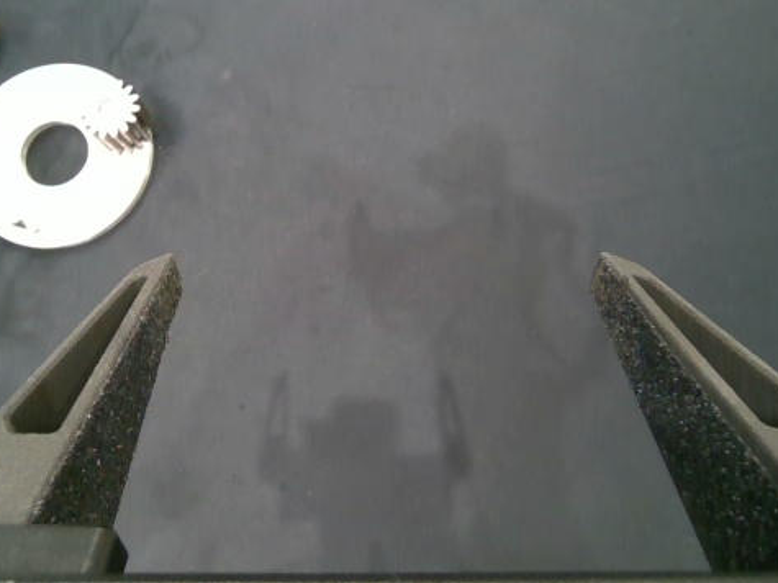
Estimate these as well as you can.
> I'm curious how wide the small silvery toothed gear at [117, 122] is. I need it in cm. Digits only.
3.8
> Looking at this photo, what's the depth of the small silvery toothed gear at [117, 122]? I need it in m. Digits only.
0.370
